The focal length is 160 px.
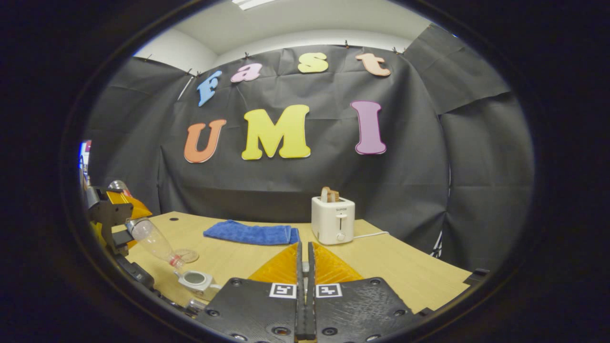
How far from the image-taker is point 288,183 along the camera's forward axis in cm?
76.3

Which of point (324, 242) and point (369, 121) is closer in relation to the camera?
point (324, 242)

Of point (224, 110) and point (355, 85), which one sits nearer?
point (355, 85)

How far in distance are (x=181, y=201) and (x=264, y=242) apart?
815mm

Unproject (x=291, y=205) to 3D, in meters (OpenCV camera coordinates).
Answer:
(-0.057, 0.106, 0.777)

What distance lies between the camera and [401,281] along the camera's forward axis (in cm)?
24.0

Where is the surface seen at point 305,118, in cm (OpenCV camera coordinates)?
(1.4, -39.3, 73.6)

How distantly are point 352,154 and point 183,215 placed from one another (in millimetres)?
1106

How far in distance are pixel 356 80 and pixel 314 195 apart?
2.582 ft

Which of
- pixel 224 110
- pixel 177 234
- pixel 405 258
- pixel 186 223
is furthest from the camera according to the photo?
pixel 224 110

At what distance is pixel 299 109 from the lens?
0.737 meters

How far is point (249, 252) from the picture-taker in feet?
1.450

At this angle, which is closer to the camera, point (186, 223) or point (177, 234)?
point (177, 234)

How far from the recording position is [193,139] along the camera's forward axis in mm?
802

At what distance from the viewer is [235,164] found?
79.0 cm

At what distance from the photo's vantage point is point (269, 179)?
0.773m

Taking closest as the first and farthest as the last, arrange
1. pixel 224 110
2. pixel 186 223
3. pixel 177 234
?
pixel 177 234, pixel 186 223, pixel 224 110

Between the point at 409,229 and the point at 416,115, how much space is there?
71.1cm

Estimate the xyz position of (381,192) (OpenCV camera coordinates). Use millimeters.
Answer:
(389, 33, 707)

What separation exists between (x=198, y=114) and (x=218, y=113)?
0.601ft

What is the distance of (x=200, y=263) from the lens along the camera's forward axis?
31.7 cm

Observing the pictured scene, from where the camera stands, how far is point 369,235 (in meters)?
0.569

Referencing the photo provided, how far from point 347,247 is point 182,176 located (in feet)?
3.428
